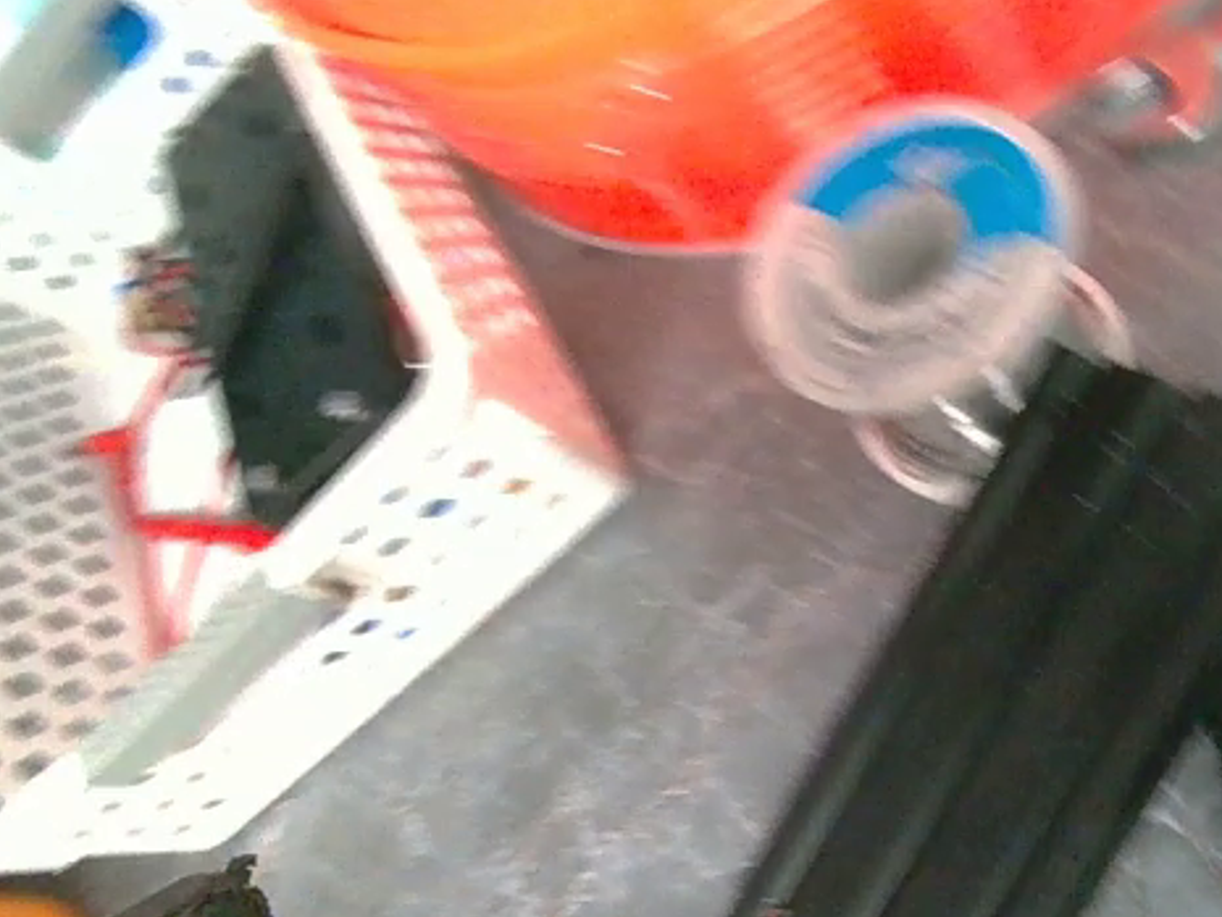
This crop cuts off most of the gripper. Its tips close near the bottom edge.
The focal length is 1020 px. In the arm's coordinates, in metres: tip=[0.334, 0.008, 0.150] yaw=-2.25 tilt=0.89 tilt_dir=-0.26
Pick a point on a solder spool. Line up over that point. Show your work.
Solder spool: at (910, 232)
Spot straight below the gripper: (1001, 909)
Error right in the picture ≈ 0.002 m
Error up in the picture ≈ 0.122 m
Picture right, in the arm's axes = (cos(yaw), sin(yaw)) = (cos(-2.25), sin(-2.25)) = (-0.628, -0.778)
Picture up, in the arm's axes = (-sin(yaw), cos(yaw)) = (0.778, -0.628)
Move = error right * picture right + error up * picture up = 0.002 * (-0.628, -0.778) + 0.122 * (0.778, -0.628) = (0.094, -0.078) m
New position = tip + move = (0.334, 0.008) + (0.094, -0.078) = (0.428, -0.070) m
Length of the move = sqrt(0.094^2 + (-0.078)^2) = 0.122 m
Lined up before the move (within 0.02 m)? 0.122 >= 0.02, so no
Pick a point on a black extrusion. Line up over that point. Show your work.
Black extrusion: at (1041, 726)
Spot straight below the gripper: (1001, 909)
Error right in the picture ≈ 0.011 m
Error up in the picture ≈ 0.033 m
Picture right, in the arm's axes = (cos(yaw), sin(yaw)) = (cos(-2.25), sin(-2.25)) = (-0.628, -0.778)
Picture up, in the arm's axes = (-sin(yaw), cos(yaw)) = (0.778, -0.628)
Move = error right * picture right + error up * picture up = 0.011 * (-0.628, -0.778) + 0.033 * (0.778, -0.628) = (0.019, -0.029) m
New position = tip + move = (0.334, 0.008) + (0.019, -0.029) = (0.353, -0.021) m
Length of the move = sqrt(0.019^2 + (-0.029)^2) = 0.035 m
Lined up before the move (within 0.02 m)? 0.035 >= 0.02, so no
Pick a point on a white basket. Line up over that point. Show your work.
White basket: at (148, 542)
Spot straight below the gripper: (1001, 909)
Error right in the picture ≈ -0.315 m
Error up in the picture ≈ 0.130 m
Picture right, in the arm's axes = (cos(yaw), sin(yaw)) = (cos(-2.25), sin(-2.25)) = (-0.628, -0.778)
Picture up, in the arm's axes = (-sin(yaw), cos(yaw)) = (0.778, -0.628)
Move = error right * picture right + error up * picture up = -0.315 * (-0.628, -0.778) + 0.130 * (0.778, -0.628) = (0.299, 0.163) m
New position = tip + move = (0.334, 0.008) + (0.299, 0.163) = (0.633, 0.171) m
Length of the move = sqrt(0.299^2 + 0.163^2) = 0.341 m
Lined up before the move (within 0.02 m)? 0.341 >= 0.02, so no
